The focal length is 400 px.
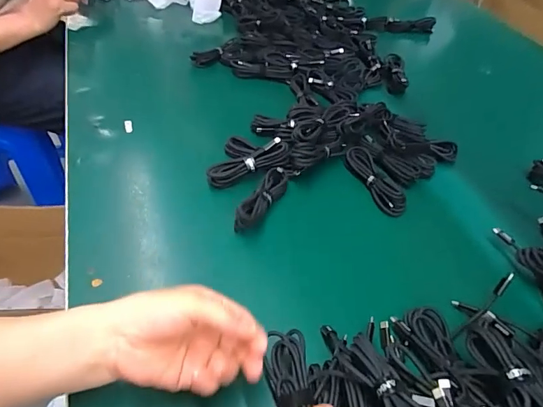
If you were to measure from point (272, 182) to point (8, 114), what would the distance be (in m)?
0.744

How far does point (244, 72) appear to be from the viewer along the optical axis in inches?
28.52

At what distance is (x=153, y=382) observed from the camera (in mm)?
291

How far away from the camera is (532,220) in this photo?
54.0 centimetres

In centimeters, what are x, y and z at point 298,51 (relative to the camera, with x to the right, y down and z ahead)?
(5.2, -29.1, 76.7)

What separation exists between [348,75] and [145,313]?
59.0 centimetres

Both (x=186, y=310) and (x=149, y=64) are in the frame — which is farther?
(x=149, y=64)

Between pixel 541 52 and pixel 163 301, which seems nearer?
pixel 163 301

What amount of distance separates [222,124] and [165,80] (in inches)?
5.72

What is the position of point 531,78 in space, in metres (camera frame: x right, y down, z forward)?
(0.580, -0.279, 0.910)

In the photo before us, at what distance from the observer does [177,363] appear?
11.86 inches

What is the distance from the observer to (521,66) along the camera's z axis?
3.090 ft

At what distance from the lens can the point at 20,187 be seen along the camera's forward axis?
1483 mm

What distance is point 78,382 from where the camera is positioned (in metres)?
0.288

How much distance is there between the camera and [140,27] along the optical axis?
875 millimetres

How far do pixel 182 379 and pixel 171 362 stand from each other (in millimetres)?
17

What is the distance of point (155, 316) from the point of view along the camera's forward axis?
0.287 meters

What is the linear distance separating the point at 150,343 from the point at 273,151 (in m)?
0.308

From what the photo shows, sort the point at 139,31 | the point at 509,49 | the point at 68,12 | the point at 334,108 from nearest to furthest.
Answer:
the point at 334,108, the point at 68,12, the point at 139,31, the point at 509,49

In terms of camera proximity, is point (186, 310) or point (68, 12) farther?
point (68, 12)

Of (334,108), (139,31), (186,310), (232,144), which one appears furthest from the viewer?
(139,31)

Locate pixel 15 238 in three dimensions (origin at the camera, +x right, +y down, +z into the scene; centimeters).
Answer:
(-62.9, 8.5, 97.1)

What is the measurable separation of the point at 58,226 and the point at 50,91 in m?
0.319
